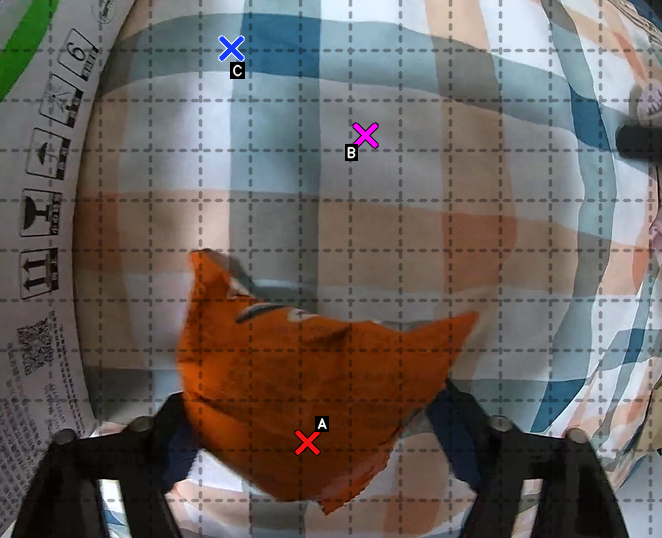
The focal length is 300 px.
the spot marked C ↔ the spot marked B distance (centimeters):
5.9
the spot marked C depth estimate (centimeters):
8.1
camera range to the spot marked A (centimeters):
6.7
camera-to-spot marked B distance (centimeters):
8.7
